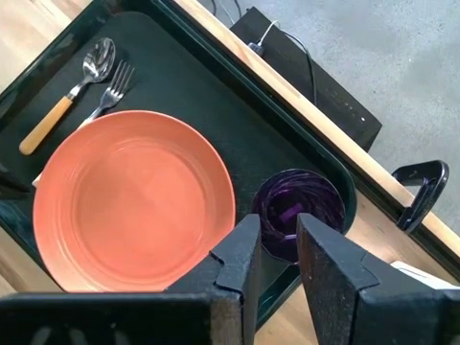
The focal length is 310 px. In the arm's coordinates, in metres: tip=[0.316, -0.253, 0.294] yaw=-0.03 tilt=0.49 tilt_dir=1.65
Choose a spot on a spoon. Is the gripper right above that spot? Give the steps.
Spoon: pixel (98, 62)
Where the gripper would land: (273, 216)
Gap right in the picture ≈ -0.235 m
Gap up in the picture ≈ 0.204 m
Picture right, in the arm's axes = (cos(yaw), sin(yaw)) = (cos(-0.03), sin(-0.03)) = (1.000, -0.030)
Picture up, in the arm's axes = (-sin(yaw), cos(yaw)) = (0.030, 1.000)
Move = gap right × picture right + gap up × picture up = -0.235 × (1.000, -0.030) + 0.204 × (0.030, 1.000) = (-0.229, 0.211) m
Target = tip + move = (0.316, -0.253) + (-0.229, 0.211) = (0.087, -0.042) m
Distance to move = √((-0.229)² + 0.211²) = 0.311 m
Lined up (within 0.02 m)? 0.311 ≥ 0.02, so no
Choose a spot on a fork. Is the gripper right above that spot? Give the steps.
Fork: pixel (113, 95)
Where the gripper would land: (273, 216)
Gap right in the picture ≈ -0.217 m
Gap up in the picture ≈ 0.163 m
Picture right, in the arm's axes = (cos(yaw), sin(yaw)) = (cos(-0.03), sin(-0.03)) = (1.000, -0.030)
Picture up, in the arm's axes = (-sin(yaw), cos(yaw)) = (0.030, 1.000)
Move = gap right × picture right + gap up × picture up = -0.217 × (1.000, -0.030) + 0.163 × (0.030, 1.000) = (-0.212, 0.170) m
Target = tip + move = (0.316, -0.253) + (-0.212, 0.170) = (0.104, -0.083) m
Distance to move = √((-0.212)² + 0.170²) = 0.272 m
Lined up (within 0.02 m)? 0.272 ≥ 0.02, so no
